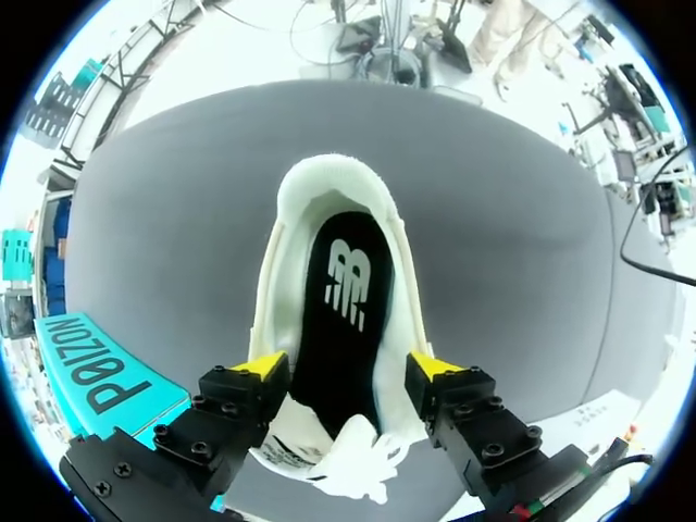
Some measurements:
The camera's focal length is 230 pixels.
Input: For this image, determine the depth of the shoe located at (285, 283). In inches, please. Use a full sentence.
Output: The shoe located at (285, 283) has a depth from the camera of 4.9 inches.
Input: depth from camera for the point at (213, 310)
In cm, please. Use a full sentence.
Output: The estimated depth of the point at (213, 310) from the camera is 20.3 centimeters.
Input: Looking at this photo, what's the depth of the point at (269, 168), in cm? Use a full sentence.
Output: The depth of the point at (269, 168) is 20.3 centimeters.
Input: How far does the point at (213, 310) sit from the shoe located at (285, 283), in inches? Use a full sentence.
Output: The Euclidean distance from the shoe located at (285, 283) to the point at (213, 310) measures 5.3 inches.
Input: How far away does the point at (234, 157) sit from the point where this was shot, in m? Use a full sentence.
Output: Along the camera's viewing axis, the point at (234, 157) is 0.206 meters out.
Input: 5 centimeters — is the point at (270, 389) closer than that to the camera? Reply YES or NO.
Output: NO.
